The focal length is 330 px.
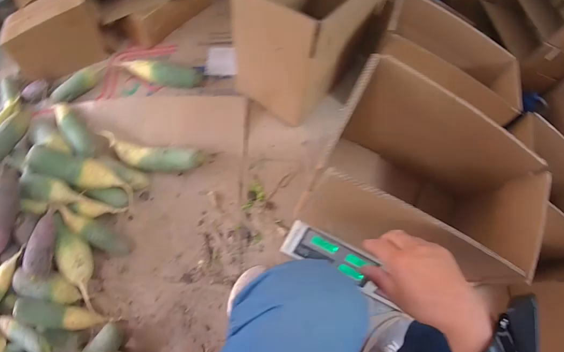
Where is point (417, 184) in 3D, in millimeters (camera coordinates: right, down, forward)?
(287, 9, 666)

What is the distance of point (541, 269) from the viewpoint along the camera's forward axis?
0.57m

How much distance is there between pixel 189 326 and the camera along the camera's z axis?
0.63 metres

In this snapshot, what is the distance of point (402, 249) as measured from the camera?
32.5 centimetres

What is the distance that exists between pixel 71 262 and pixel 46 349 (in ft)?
0.63

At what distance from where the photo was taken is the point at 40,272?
517 millimetres

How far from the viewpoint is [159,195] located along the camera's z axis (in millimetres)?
715

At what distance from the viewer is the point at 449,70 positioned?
1.877 ft

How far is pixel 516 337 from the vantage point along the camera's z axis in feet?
0.74

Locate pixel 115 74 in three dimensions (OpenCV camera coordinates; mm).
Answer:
(-454, -301, 816)

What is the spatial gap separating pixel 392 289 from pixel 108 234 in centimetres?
59.3

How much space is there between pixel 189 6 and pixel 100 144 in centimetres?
48.0

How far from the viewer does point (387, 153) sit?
25.86 inches

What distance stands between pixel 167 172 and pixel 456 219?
25.41 inches

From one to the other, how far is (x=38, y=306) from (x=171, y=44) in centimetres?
76.7

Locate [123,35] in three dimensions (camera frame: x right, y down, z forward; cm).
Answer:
(-48.1, -46.3, 88.9)

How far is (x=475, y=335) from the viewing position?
0.24 meters

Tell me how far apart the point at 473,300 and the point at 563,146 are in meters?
0.67

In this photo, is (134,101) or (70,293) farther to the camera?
(134,101)
